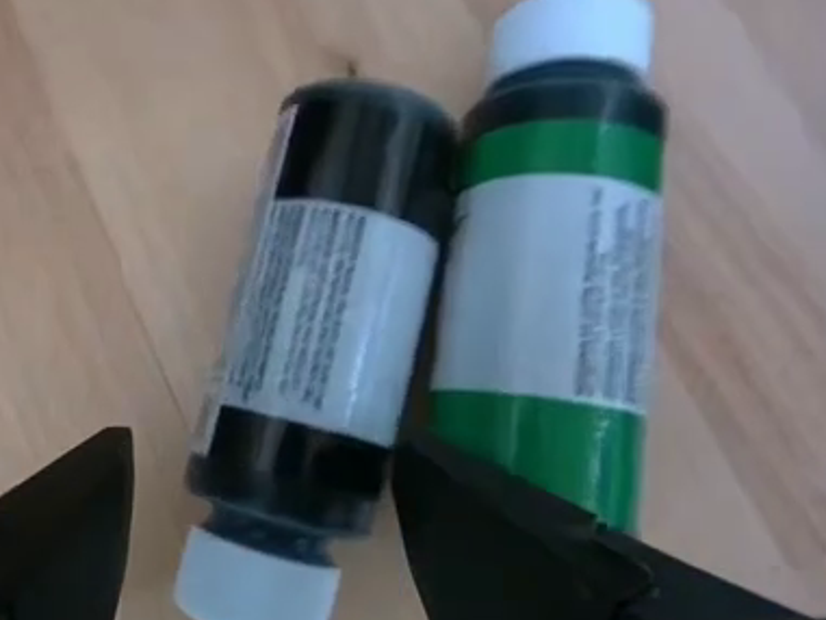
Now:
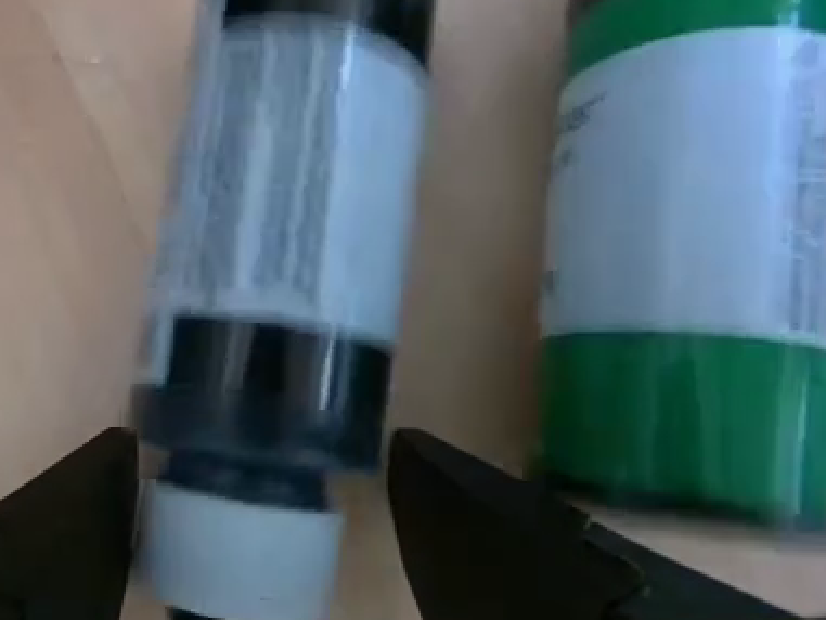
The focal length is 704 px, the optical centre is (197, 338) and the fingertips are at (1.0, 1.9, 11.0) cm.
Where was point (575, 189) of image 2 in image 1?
[452, 284]
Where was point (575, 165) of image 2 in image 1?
[453, 266]
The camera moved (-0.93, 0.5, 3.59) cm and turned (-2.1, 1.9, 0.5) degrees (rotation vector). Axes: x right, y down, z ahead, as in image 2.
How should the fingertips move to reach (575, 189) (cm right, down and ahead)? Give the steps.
Same point in image 1: (452, 284)
Lens distortion: small
Corrected for the turn = (452, 284) rotated by (2.1, -1.9, -0.5) degrees = (426, 257)
Disparity in x = 426 - 575 = -149 px
Pixels from centre = 426 - 197 = 229 px
Depth = (focal length * move right - pixels from centre * move ahead) / disparity = (704 * (-0.93) - 229 * 3.59) / (-149) = (-654.72 - 822.11) / (-149) = -1476.83 / (-149) = 9.9 cm
Right of the camera = (x - centre x) * depth / focal length = (575 - 197) * 9.9 / 704 = 5.3 cm
Down from the camera = (y - centre y) * depth / focal length = (189 - 338) * 9.9 / 704 = -2.1 cm
Offset = (right, down, depth) - fingertips = (5.3, -2.1, 9.9) - (1.0, 1.9, 11.0) = (4.3, -4.0, -1.1) cm
If I closed now, would that point be between the fingertips? no
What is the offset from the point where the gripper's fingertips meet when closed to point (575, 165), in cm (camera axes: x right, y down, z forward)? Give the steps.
Same point in image 1: (453, 266)
Lens distortion: small
Corrected for the turn = (453, 266) rotated by (2.1, -1.9, -0.5) degrees = (427, 239)
Disparity in x = 427 - 575 = -148 px
Pixels from centre = 427 - 197 = 230 px
Depth = (focal length * move right - pixels from centre * move ahead) / disparity = (704 * (-0.93) - 230 * 3.59) / (-148) = (-654.72 - 825.7) / (-148) = -1480.42 / (-148) = 10.0 cm
Right of the camera = (x - centre x) * depth / focal length = (575 - 197) * 10.0 / 704 = 5.4 cm
Down from the camera = (y - centre y) * depth / focal length = (165 - 338) * 10.0 / 704 = -2.5 cm
Offset = (right, down, depth) - fingertips = (5.4, -2.5, 10.0) - (1.0, 1.9, 11.0) = (4.4, -4.4, -1.0) cm
If I closed now, would that point be between the fingertips? no
